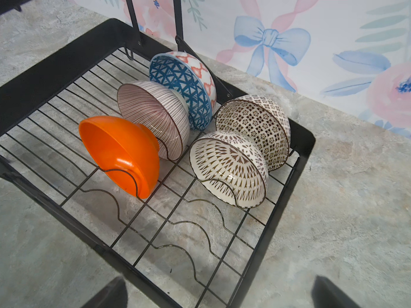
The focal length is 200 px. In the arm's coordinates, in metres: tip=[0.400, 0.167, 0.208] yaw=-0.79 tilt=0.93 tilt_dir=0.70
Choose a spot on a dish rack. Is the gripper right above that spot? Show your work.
Dish rack: pixel (31, 91)
Where the gripper would land: (202, 282)
Gap right in the picture ≈ -0.270 m
Gap up in the picture ≈ 0.245 m
Picture right, in the arm's axes = (cos(yaw), sin(yaw)) = (cos(-0.79), sin(-0.79)) = (0.704, -0.710)
Picture up, in the arm's axes = (-sin(yaw), cos(yaw)) = (0.710, 0.704)
Move = gap right × picture right + gap up × picture up = -0.270 × (0.704, -0.710) + 0.245 × (0.710, 0.704) = (-0.016, 0.364) m
Goal = tip + move = (0.400, 0.167) + (-0.016, 0.364) = (0.384, 0.531) m
Distance to move = √((-0.016)² + 0.364²) = 0.364 m
Lined up (within 0.02 m)? 0.364 ≥ 0.02, so no
